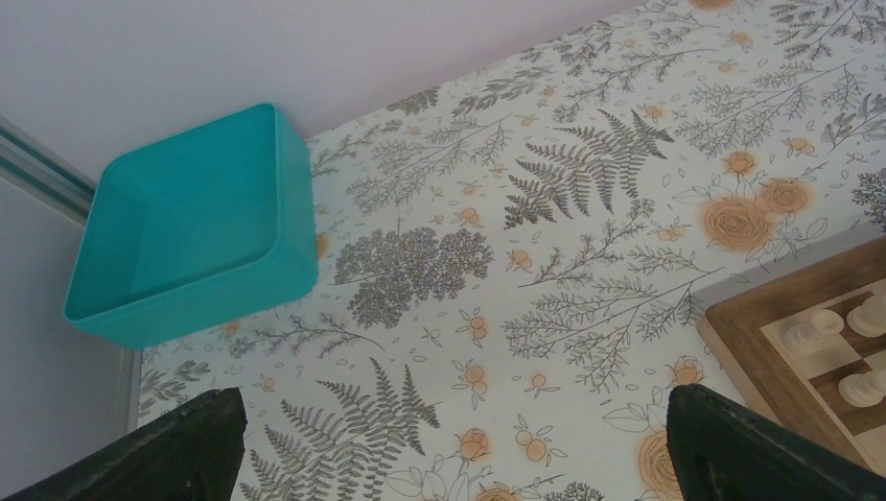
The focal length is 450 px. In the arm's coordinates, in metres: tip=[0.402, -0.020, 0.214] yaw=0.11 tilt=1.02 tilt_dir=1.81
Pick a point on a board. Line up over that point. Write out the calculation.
Board: pixel (786, 381)
Going straight down, the gripper lands at: (527, 491)
Offset right in the picture ≈ 0.144 m
Offset up in the picture ≈ 0.046 m
Picture right, in the arm's axes = (cos(yaw), sin(yaw)) = (cos(0.11), sin(0.11)) = (0.994, 0.110)
Picture up, in the arm's axes = (-sin(yaw), cos(yaw)) = (-0.110, 0.994)
Move = offset right × picture right + offset up × picture up = 0.144 × (0.994, 0.110) + 0.046 × (-0.110, 0.994) = (0.138, 0.062) m
Target = tip + move = (0.402, -0.020) + (0.138, 0.062) = (0.540, 0.042) m
Distance to move = √(0.138² + 0.062²) = 0.151 m
Lined up before the move (within 0.02 m)? 0.151 ≥ 0.02, so no
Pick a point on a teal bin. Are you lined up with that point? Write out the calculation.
Teal bin: pixel (197, 255)
Going straight down, the gripper lands at: (527, 491)
Offset right in the picture ≈ -0.283 m
Offset up in the picture ≈ 0.198 m
Picture right, in the arm's axes = (cos(yaw), sin(yaw)) = (cos(0.11), sin(0.11)) = (0.994, 0.110)
Picture up, in the arm's axes = (-sin(yaw), cos(yaw)) = (-0.110, 0.994)
Move = offset right × picture right + offset up × picture up = -0.283 × (0.994, 0.110) + 0.198 × (-0.110, 0.994) = (-0.303, 0.166) m
Target = tip + move = (0.402, -0.020) + (-0.303, 0.166) = (0.099, 0.146) m
Distance to move = √((-0.303)² + 0.166²) = 0.345 m
Lined up (within 0.02 m)? 0.345 ≥ 0.02, so no
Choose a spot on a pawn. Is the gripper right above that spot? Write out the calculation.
Pawn: pixel (803, 336)
Going straight down, the gripper lands at: (527, 491)
Offset right in the picture ≈ 0.155 m
Offset up in the picture ≈ 0.065 m
Picture right, in the arm's axes = (cos(yaw), sin(yaw)) = (cos(0.11), sin(0.11)) = (0.994, 0.110)
Picture up, in the arm's axes = (-sin(yaw), cos(yaw)) = (-0.110, 0.994)
Move = offset right × picture right + offset up × picture up = 0.155 × (0.994, 0.110) + 0.065 × (-0.110, 0.994) = (0.147, 0.082) m
Target = tip + move = (0.402, -0.020) + (0.147, 0.082) = (0.549, 0.062) m
Distance to move = √(0.147² + 0.082²) = 0.168 m
Lined up (within 0.02 m)? 0.168 ≥ 0.02, so no
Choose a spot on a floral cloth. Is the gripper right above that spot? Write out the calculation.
Floral cloth: pixel (635, 166)
Going straight down, the gripper lands at: (527, 491)
Offset right in the picture ≈ 0.108 m
Offset up in the picture ≈ 0.225 m
Picture right, in the arm's axes = (cos(yaw), sin(yaw)) = (cos(0.11), sin(0.11)) = (0.994, 0.110)
Picture up, in the arm's axes = (-sin(yaw), cos(yaw)) = (-0.110, 0.994)
Move = offset right × picture right + offset up × picture up = 0.108 × (0.994, 0.110) + 0.225 × (-0.110, 0.994) = (0.083, 0.236) m
Target = tip + move = (0.402, -0.020) + (0.083, 0.236) = (0.485, 0.216) m
Distance to move = √(0.083² + 0.236²) = 0.250 m
Lined up (within 0.02 m)? 0.250 ≥ 0.02, so no
